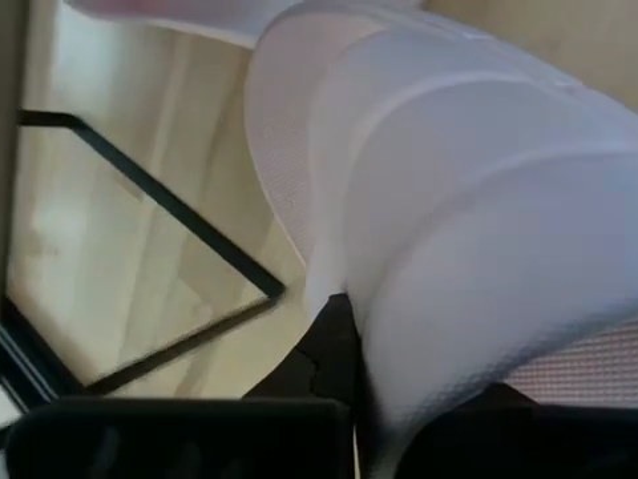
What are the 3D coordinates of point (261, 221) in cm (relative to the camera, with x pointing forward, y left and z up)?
(22.1, 3.0, 0.9)

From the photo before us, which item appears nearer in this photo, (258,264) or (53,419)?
(53,419)

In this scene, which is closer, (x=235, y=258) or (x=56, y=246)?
(x=235, y=258)

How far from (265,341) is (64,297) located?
20.3cm

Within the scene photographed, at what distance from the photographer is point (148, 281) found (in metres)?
0.276

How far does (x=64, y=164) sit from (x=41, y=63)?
0.230 feet

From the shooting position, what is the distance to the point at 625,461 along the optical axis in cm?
3.6

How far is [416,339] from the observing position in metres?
0.078

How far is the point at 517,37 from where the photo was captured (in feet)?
0.502

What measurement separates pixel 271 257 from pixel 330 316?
5.14 inches

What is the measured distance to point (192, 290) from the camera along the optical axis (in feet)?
0.841

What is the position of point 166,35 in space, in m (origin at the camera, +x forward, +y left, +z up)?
(0.234, 0.084, 0.112)

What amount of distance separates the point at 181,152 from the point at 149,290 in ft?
0.312

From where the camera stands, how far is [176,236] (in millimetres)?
256

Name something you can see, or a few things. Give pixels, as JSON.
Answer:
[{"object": "wide strap", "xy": [492, 240]}]

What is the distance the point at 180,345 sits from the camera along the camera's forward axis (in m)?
0.271

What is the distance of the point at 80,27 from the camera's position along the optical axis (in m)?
0.266
